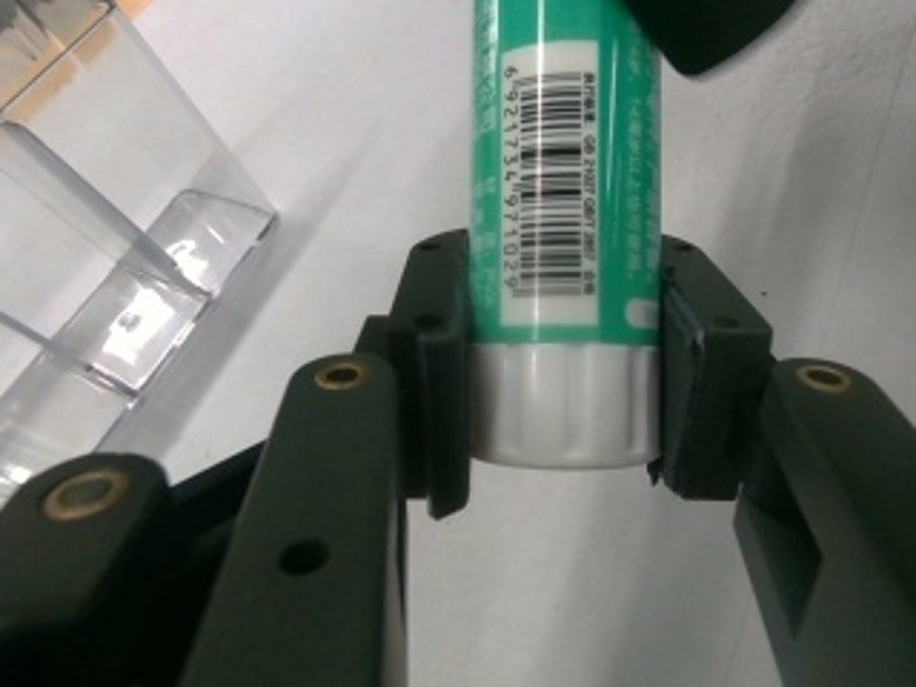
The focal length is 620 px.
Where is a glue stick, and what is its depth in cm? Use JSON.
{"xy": [562, 236], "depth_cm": 9.0}
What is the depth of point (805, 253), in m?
0.18
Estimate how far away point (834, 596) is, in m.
0.06
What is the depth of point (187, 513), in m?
0.07
